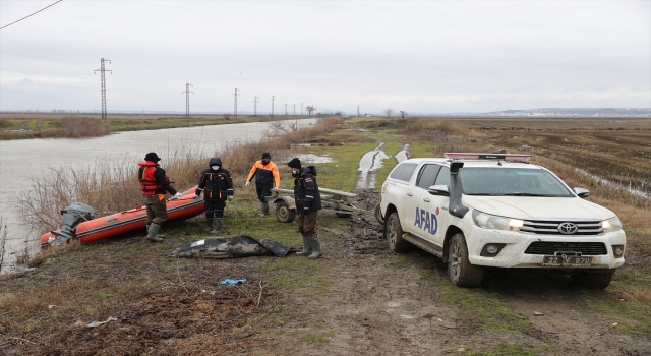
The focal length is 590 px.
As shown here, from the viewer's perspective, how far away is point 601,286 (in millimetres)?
7691

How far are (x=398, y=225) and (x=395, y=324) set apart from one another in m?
3.69

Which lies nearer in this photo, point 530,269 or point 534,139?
point 530,269

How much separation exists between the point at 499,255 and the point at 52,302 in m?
5.72

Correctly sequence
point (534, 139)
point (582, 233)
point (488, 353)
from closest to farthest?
point (488, 353) → point (582, 233) → point (534, 139)

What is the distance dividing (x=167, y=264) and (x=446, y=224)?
456cm

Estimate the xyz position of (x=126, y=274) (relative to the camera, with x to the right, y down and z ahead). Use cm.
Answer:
(-306, 148, 905)

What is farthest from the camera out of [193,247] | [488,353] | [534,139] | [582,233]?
[534,139]

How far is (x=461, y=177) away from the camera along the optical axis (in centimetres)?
843

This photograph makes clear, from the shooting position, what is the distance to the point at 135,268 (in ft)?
30.9

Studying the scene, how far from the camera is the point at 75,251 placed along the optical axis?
11.6m

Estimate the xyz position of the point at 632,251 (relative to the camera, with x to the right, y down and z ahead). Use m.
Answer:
(5.38, 1.29, 10.30)

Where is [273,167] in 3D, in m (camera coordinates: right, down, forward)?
(-1.23, -0.25, 13.84)

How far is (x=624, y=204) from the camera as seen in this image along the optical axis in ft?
54.8

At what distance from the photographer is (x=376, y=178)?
21781 millimetres

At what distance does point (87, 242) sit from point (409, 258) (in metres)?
6.69

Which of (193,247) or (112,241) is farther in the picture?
(112,241)

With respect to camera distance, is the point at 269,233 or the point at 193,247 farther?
the point at 269,233

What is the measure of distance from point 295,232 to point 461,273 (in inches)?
201

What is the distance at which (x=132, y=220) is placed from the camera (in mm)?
12078

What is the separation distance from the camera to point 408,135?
58.4m

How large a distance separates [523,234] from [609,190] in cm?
1493

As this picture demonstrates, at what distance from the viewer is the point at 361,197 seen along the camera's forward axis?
56.0 feet
